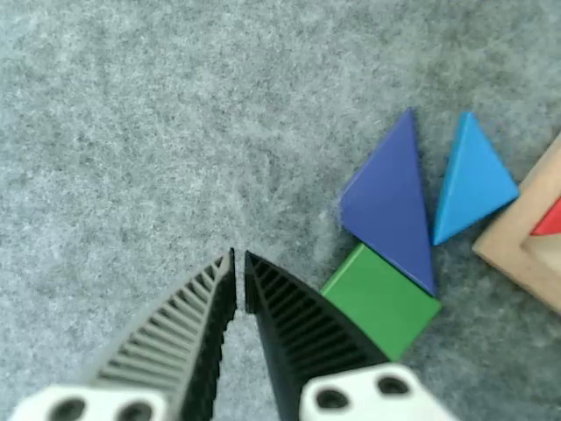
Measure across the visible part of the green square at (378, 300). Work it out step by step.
Actual size: about 3.5 cm
Edges: (339, 267), (418, 334)
Size in the image = sqrt((418 - 339)^2 + (334 - 267)^2) = 104 px
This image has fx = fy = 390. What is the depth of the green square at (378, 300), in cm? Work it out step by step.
Depth = focal length * actual size / size in the image = 390 * 3.5 / 104 = 13.1 cm
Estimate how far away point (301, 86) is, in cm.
15.0
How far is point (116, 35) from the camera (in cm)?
15.6
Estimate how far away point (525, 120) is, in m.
0.143
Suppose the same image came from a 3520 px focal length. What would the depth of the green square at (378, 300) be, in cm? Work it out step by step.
Depth = focal length * actual size / size in the image = 3520 * 3.5 / 104 = 118.5 cm
